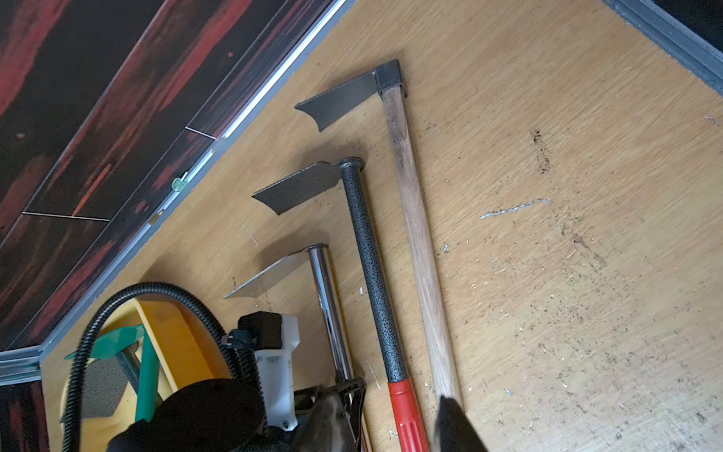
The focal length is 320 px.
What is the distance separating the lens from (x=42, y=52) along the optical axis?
0.361 metres

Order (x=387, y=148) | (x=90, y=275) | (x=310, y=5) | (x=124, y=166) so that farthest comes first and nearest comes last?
(x=90, y=275), (x=124, y=166), (x=310, y=5), (x=387, y=148)

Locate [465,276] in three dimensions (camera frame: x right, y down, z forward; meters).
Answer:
(0.108, 0.049, 0.325)

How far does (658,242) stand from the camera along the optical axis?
0.836ft

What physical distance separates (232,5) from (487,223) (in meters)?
0.403

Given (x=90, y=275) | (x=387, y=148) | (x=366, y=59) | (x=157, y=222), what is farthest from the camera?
(x=90, y=275)

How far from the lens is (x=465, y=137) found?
34.6 centimetres

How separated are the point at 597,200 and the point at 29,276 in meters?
0.858

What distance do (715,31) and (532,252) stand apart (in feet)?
0.820

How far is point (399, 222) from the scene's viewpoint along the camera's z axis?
368mm

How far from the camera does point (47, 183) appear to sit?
0.474m

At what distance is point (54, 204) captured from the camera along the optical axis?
50.7 centimetres

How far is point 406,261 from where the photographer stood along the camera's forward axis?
0.358 meters

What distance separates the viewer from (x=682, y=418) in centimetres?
23.2

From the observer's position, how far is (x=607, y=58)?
29.3 cm

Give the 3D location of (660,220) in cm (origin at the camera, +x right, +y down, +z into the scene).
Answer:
(25.0, -0.4, 25.6)

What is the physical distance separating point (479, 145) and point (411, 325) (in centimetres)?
19.4

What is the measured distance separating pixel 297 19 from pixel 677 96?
46.1cm

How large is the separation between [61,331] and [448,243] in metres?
0.836

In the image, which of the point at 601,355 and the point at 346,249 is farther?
the point at 346,249

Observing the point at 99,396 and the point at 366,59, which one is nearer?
the point at 366,59

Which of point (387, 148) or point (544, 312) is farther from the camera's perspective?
point (387, 148)

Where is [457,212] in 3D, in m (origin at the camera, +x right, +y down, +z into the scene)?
(0.104, -0.013, 0.338)
